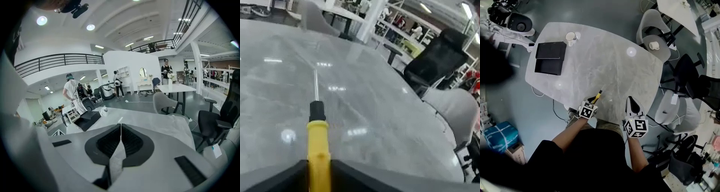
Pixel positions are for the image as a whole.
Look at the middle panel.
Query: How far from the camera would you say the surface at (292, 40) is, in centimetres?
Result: 36.7 cm
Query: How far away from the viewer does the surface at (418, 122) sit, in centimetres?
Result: 37.9 cm
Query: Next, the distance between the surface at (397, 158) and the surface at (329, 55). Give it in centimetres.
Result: 33.8 cm
